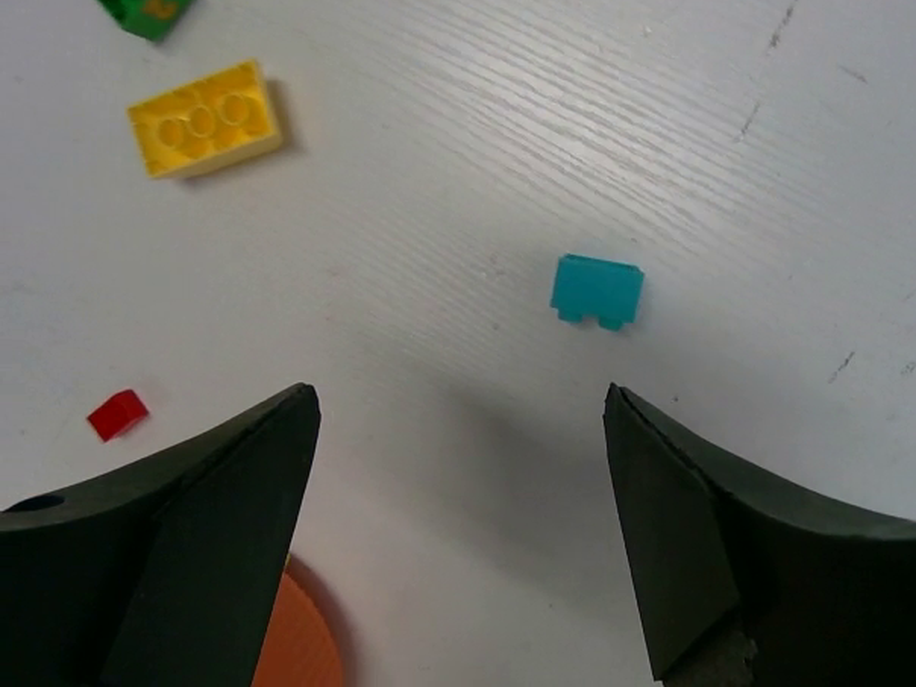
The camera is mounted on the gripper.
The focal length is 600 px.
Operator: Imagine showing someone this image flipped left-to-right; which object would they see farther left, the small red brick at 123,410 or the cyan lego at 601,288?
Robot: The cyan lego
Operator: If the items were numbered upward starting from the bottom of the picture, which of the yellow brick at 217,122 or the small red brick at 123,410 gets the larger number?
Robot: The yellow brick
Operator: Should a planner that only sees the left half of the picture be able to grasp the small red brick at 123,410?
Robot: Yes
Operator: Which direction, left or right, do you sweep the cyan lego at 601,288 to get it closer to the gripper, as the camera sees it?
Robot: Left
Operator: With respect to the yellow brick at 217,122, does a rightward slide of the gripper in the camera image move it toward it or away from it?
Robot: Away from it
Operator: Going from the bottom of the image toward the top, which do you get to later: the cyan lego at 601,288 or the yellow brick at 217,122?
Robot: The yellow brick
